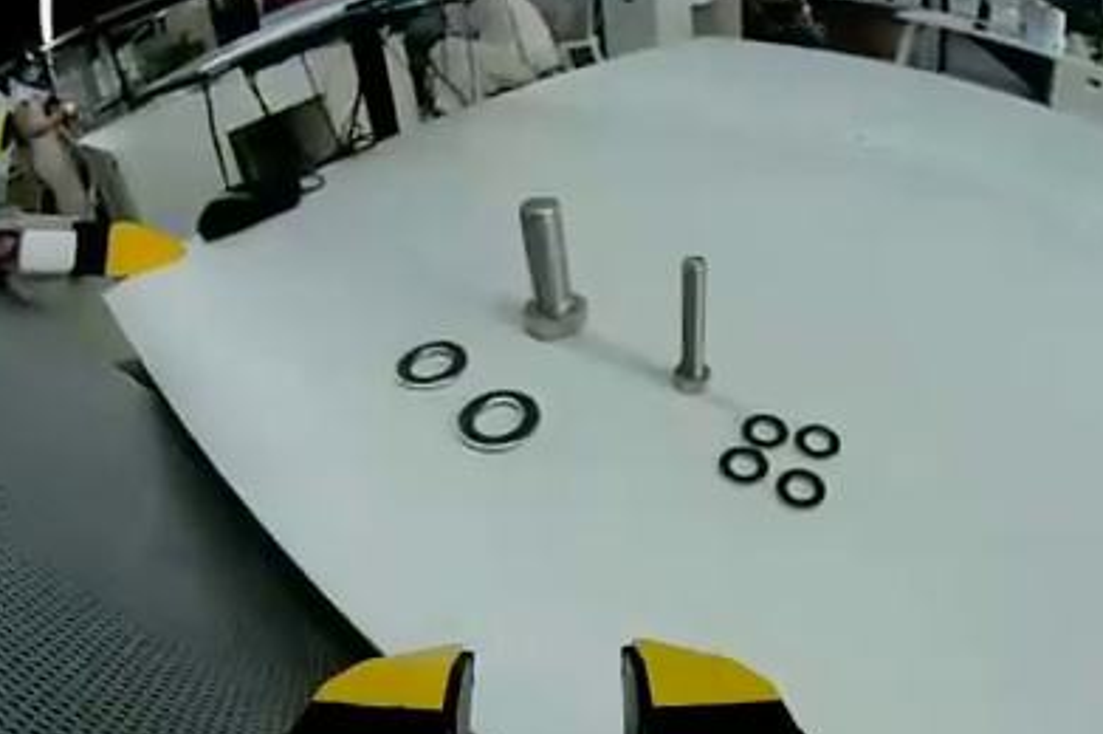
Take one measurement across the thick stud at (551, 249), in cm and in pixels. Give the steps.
Physical size ≈ 6.7 cm
Opposite edges: (549, 197), (556, 336)
Size in pixels = √((556 − 549)² + (336 − 197)²) = 139 px
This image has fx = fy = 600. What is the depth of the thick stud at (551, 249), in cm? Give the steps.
Depth = focal length × physical size ÷ size in pixels = 600 × 6.7 ÷ 139 = 28.9 cm
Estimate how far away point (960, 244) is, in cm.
31.3
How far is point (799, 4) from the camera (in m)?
3.39
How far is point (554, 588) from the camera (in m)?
0.19
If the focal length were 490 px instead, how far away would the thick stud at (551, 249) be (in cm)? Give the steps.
Depth = focal length × physical size ÷ size in pixels = 490 × 6.7 ÷ 139 = 23.6 cm
